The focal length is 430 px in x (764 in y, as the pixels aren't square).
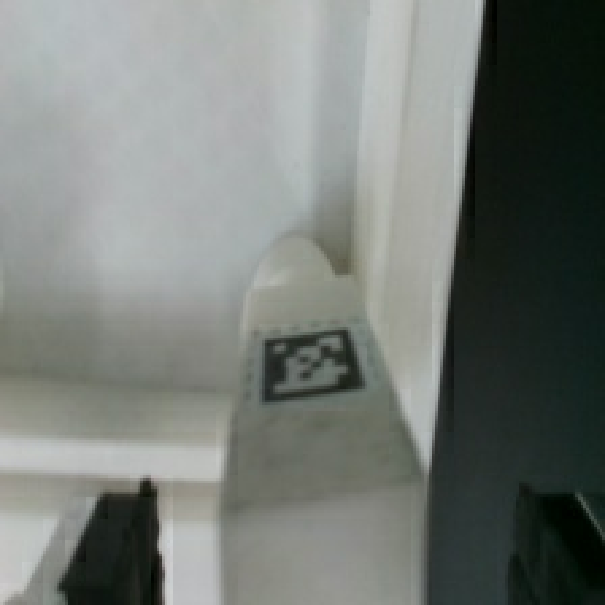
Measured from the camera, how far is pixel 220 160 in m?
0.143

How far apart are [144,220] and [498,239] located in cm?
12.9

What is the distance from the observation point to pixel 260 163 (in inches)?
5.68

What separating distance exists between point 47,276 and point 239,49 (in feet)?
0.252

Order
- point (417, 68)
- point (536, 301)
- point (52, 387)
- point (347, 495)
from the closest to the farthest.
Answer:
point (347, 495)
point (417, 68)
point (52, 387)
point (536, 301)

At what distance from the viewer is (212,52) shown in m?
0.137

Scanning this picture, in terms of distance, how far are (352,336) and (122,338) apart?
9.1 centimetres

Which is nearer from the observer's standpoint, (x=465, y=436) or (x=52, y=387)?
(x=52, y=387)

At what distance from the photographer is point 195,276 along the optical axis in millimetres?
148

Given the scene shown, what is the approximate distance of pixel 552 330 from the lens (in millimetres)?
171

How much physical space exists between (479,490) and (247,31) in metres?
0.137

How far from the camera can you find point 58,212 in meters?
0.140

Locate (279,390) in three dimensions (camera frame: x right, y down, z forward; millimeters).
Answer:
(-5, 10, 83)

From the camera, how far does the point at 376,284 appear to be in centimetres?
12.8

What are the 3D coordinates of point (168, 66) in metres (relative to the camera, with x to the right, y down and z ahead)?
(-0.044, -0.042, 0.137)

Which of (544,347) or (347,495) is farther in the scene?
(544,347)

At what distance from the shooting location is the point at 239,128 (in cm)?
14.2

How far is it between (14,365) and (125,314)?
0.038 metres

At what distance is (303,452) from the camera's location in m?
0.070

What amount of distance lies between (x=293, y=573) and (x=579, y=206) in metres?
0.152

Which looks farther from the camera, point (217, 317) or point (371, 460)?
point (217, 317)

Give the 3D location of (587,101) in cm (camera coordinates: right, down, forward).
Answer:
(10.4, -4.1, 15.8)

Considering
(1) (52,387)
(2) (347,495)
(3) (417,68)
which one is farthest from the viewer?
(1) (52,387)
